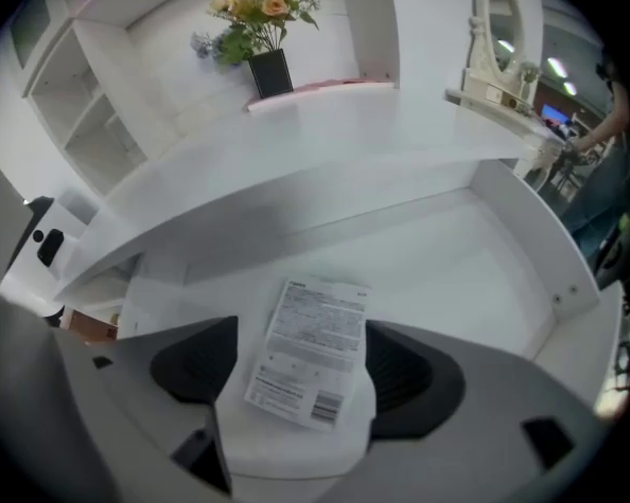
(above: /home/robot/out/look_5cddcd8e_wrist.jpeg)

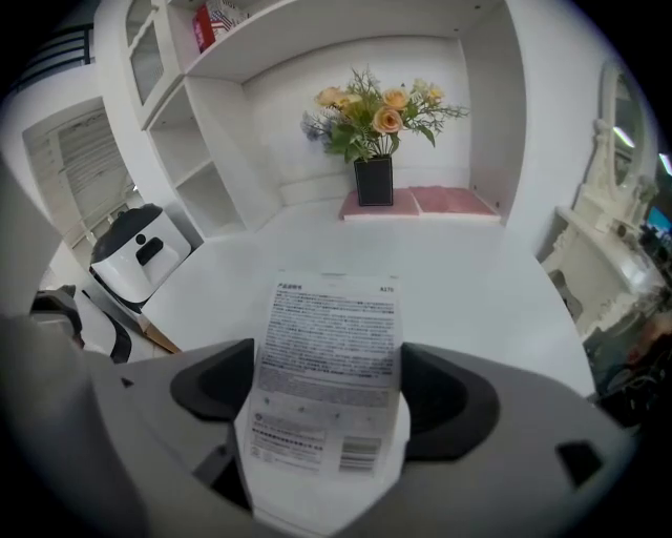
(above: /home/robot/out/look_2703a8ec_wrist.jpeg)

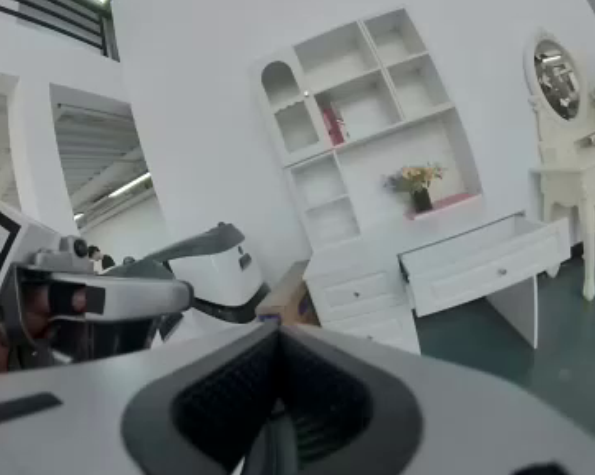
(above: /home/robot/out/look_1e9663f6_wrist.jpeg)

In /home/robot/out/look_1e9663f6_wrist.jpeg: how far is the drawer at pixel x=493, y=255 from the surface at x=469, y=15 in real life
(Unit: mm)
Approx. 1636 mm
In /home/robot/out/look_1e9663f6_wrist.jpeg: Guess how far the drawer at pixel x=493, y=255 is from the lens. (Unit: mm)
Approx. 687 mm
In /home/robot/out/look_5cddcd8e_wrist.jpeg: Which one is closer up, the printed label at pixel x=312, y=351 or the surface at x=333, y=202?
The printed label at pixel x=312, y=351
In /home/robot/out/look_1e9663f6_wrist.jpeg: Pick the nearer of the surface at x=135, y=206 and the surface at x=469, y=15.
The surface at x=469, y=15
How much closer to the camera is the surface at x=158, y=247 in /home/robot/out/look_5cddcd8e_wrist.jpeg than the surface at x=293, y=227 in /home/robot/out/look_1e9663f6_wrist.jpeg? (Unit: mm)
1516 mm
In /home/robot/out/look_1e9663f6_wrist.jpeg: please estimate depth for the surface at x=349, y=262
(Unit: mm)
Approx. 1077 mm
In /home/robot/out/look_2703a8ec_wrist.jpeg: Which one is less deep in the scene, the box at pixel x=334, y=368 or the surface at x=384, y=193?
The box at pixel x=334, y=368
